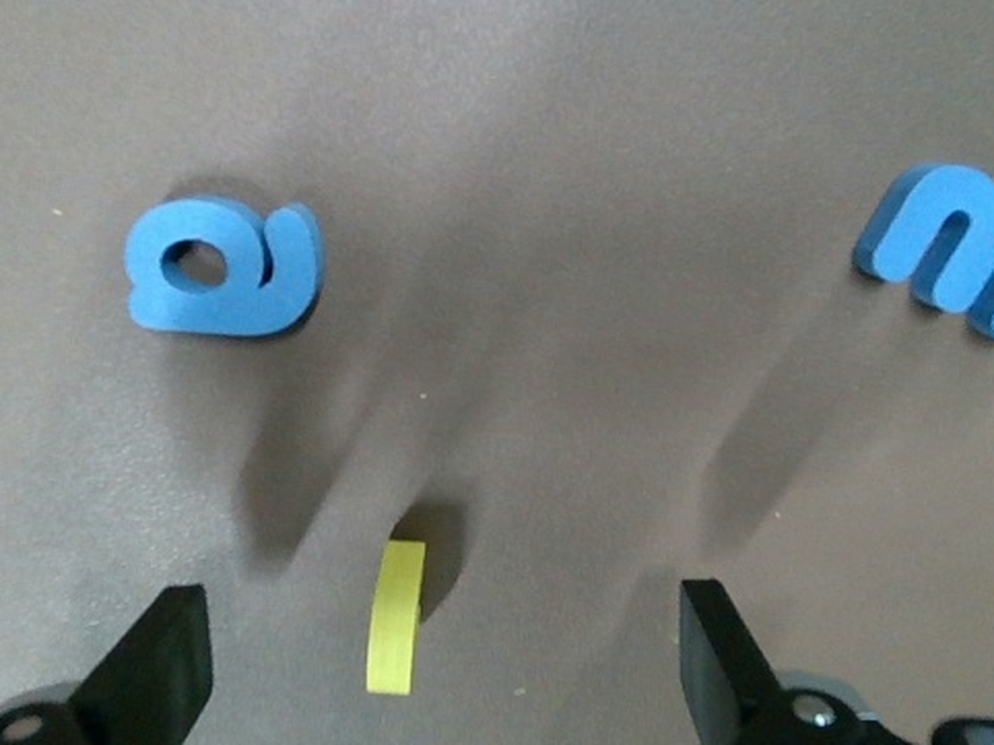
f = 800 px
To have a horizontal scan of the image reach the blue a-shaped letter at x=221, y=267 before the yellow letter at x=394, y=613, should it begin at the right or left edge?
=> Left
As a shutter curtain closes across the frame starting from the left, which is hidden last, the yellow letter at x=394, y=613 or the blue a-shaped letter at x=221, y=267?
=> The yellow letter
